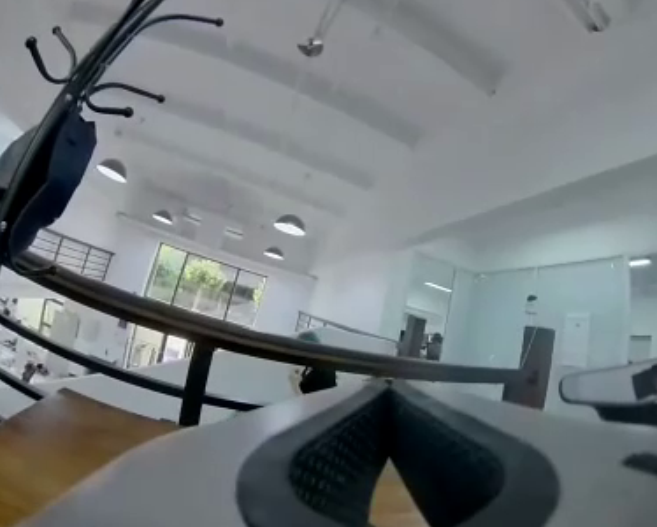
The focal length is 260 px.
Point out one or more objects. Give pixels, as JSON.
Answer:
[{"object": "black coat stand", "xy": [81, 83]}]

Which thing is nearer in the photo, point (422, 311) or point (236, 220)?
point (422, 311)

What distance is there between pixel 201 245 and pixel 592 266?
24.802 feet

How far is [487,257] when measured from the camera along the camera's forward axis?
11.981ft

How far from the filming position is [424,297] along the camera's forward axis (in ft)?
12.731

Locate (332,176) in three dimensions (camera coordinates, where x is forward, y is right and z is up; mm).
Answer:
(4719, 54, 1590)

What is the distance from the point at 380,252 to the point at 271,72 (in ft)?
9.594

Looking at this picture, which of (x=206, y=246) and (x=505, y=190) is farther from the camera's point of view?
(x=206, y=246)

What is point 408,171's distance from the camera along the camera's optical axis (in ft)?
11.667

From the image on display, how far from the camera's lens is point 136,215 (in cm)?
606.3

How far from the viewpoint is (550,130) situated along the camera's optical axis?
4.831 ft

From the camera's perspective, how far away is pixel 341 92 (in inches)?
120.96

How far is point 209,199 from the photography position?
635.7cm

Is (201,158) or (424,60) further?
(201,158)

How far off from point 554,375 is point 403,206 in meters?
2.956

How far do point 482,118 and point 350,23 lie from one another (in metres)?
1.718

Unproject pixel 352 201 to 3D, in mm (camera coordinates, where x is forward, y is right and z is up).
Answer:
(5279, 463, 1270)

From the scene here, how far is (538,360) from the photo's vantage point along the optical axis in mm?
1194
